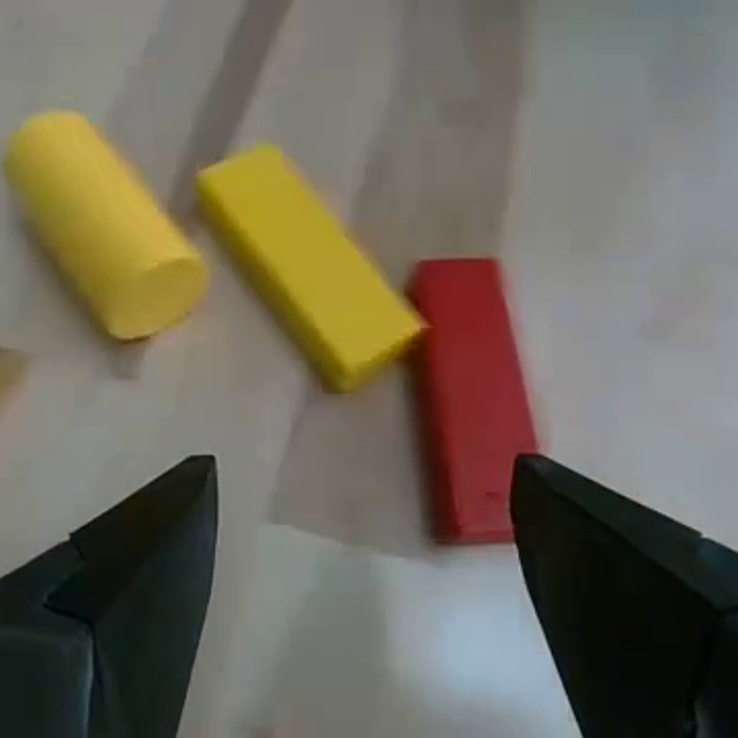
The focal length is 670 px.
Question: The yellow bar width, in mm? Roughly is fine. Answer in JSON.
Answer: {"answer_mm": 30}

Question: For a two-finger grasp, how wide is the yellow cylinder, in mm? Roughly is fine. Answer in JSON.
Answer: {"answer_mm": 32}

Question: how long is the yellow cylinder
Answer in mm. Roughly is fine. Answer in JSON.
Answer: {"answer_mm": 66}

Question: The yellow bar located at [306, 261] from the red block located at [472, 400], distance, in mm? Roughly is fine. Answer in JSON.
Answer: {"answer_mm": 57}

